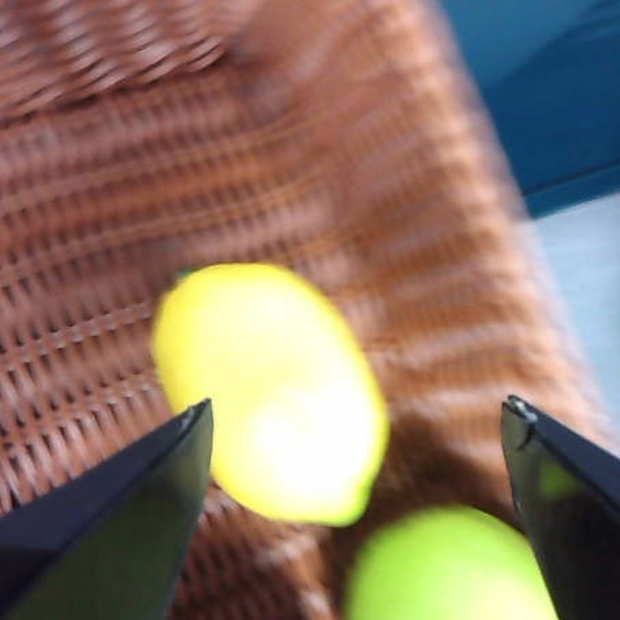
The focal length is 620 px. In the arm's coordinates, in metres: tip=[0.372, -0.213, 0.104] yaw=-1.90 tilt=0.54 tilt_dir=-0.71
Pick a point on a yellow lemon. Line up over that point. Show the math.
Yellow lemon: pixel (273, 393)
Going straight down, the gripper lands at: (334, 411)
Offset right in the image ≈ -0.016 m
Offset up in the image ≈ 0.005 m
Image right, in the arm's axes = (cos(yaw), sin(yaw)) = (cos(-1.90), sin(-1.90)) = (-0.323, -0.946)
Image up, in the arm's axes = (-sin(yaw), cos(yaw)) = (0.946, -0.323)
Move = offset right × image right + offset up × image up = -0.016 × (-0.323, -0.946) + 0.005 × (0.946, -0.323) = (0.010, 0.014) m
Goal = tip + move = (0.372, -0.213) + (0.010, 0.014) = (0.382, -0.199) m
Length of the move = √(0.010² + 0.014²) = 0.017 m
Lined up to begin with (within 0.02 m)? 0.017 < 0.02, so yes
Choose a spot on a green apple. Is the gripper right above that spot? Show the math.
Green apple: pixel (452, 567)
Going straight down, the gripper lands at: (334, 411)
Offset right in the image ≈ 0.032 m
Offset up in the image ≈ -0.040 m
Image right, in the arm's axes = (cos(yaw), sin(yaw)) = (cos(-1.90), sin(-1.90)) = (-0.323, -0.946)
Image up, in the arm's axes = (-sin(yaw), cos(yaw)) = (0.946, -0.323)
Move = offset right × image right + offset up × image up = 0.032 × (-0.323, -0.946) + (-0.040) × (0.946, -0.323) = (-0.048, -0.017) m
Goal = tip + move = (0.372, -0.213) + (-0.048, -0.017) = (0.324, -0.230) m
Length of the move = √((-0.048)² + (-0.017)²) = 0.051 m
Lined up (within 0.02 m)? 0.051 ≥ 0.02, so no
